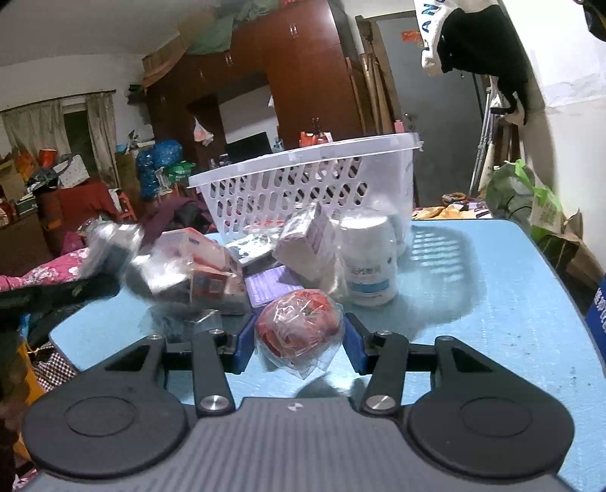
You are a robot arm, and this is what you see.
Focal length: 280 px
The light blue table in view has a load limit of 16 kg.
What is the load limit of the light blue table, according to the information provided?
16 kg
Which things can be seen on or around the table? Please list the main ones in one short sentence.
A white slotted basket, a white bottle, a purple pack and several plastic-wrapped items are on a light blue table, with a brown wardrobe, curtains and a grey door behind.
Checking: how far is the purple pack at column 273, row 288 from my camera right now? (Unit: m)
About 0.21 m.
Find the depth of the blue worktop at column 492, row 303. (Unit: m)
About 0.18 m.
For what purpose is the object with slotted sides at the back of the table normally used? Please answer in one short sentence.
It is normally used for holding, storing or carrying items.
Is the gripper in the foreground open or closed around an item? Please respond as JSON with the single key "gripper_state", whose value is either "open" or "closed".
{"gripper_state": "closed"}
